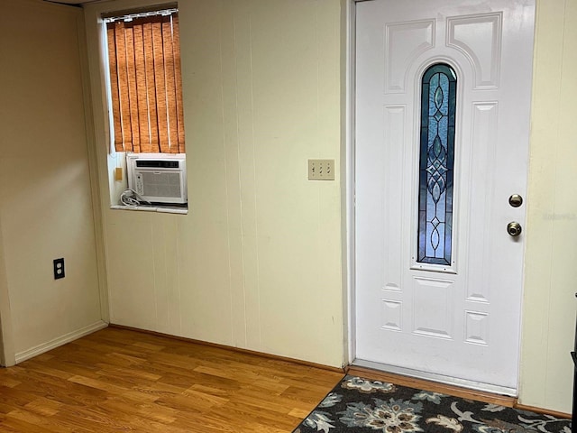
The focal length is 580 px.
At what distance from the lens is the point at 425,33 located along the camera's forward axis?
2.85 m

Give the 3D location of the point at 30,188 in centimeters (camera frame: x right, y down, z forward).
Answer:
(-155, -17, 348)

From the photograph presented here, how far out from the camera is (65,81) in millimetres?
3645

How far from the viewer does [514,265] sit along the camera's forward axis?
282 centimetres

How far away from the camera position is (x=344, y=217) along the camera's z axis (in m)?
3.12

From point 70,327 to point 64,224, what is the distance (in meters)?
0.69

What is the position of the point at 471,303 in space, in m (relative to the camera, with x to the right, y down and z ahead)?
(0.93, 0.44, 2.96)

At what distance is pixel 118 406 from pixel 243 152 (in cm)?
149

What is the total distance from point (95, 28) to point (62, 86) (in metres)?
0.42

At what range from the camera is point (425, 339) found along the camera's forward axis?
10.2 ft

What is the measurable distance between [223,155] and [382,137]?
0.94 metres

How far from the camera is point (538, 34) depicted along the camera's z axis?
251 cm

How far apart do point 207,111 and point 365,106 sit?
0.93m

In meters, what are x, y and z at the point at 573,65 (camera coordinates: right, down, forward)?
(1.21, -0.64, 2.47)

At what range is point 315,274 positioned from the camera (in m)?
3.23

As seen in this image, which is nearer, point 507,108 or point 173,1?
point 507,108

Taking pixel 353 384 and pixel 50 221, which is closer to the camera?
pixel 353 384

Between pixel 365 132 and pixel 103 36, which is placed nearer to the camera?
pixel 365 132

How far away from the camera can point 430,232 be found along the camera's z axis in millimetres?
3008

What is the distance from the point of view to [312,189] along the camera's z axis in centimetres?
315

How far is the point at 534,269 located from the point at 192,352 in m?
2.02
